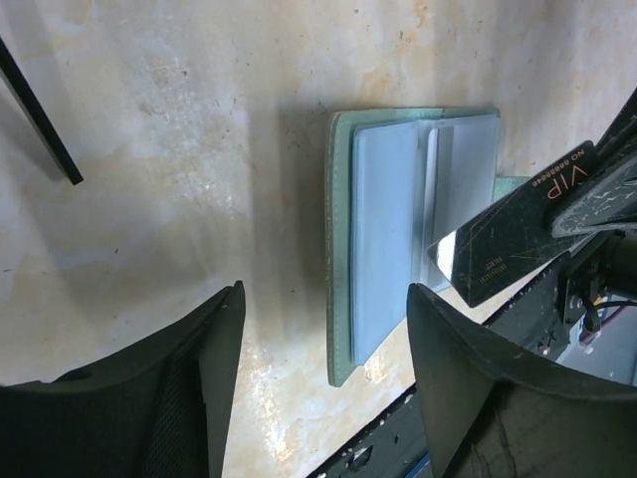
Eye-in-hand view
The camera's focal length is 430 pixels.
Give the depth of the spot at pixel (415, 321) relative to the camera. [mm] 131 millimetres
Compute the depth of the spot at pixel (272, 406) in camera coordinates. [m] 0.194 metres
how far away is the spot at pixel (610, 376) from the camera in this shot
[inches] 23.3 inches
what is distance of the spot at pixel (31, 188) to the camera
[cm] 11.5 centimetres
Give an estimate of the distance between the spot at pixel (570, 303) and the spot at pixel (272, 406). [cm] 32.1 centimetres
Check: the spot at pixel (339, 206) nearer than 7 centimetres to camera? no
